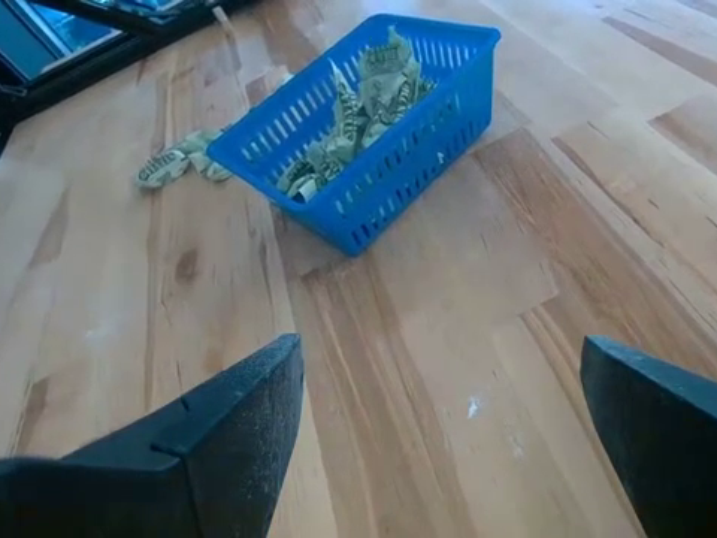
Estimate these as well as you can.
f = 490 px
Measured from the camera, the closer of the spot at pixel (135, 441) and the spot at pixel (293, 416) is the spot at pixel (135, 441).
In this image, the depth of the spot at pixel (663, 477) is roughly 74 millimeters.
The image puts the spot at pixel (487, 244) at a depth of 250 millimeters.
